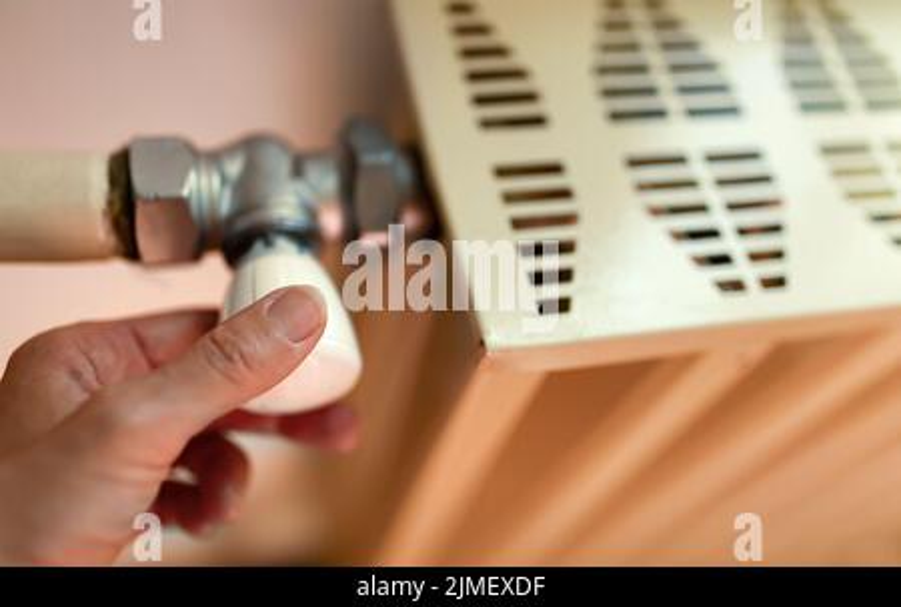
Tip to tip, the hexagonal metal nut near 165,199 measures about three centimetres.
The physical width of the white plastic valve knob comes out to three centimetres.
From the lens, the hexagonal metal nut near 165,199 is about thirty-seven centimetres away.
